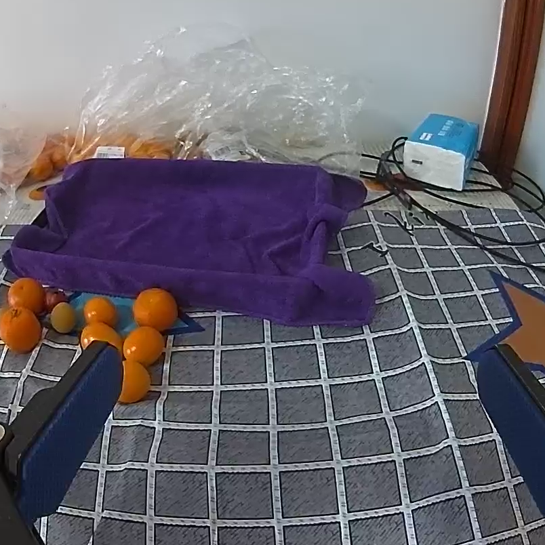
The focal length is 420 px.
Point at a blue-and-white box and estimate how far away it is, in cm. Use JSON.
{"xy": [440, 151], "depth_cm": 52.8}
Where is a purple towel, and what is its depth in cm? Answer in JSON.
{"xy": [237, 236], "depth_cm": 44.1}
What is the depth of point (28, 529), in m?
0.041
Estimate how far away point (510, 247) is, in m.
0.454
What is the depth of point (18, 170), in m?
0.473
